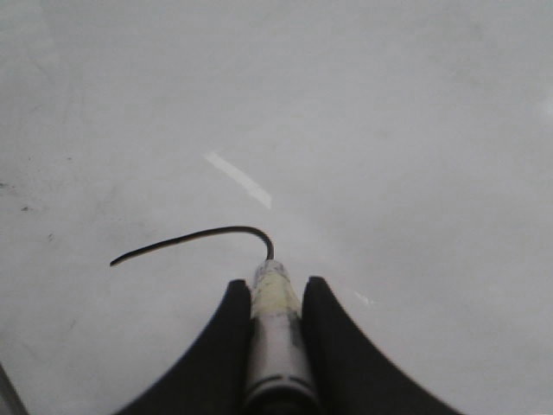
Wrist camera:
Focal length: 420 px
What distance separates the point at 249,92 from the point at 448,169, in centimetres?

Approximately 11.5 centimetres.

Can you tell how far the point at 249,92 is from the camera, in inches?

Approximately 9.5 inches.

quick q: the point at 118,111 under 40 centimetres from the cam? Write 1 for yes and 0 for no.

1

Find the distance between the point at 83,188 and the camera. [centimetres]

Approximately 24.3 centimetres.

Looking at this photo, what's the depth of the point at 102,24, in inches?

Approximately 10.6 inches.

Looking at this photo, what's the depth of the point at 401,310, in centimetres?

Approximately 20.0 centimetres.

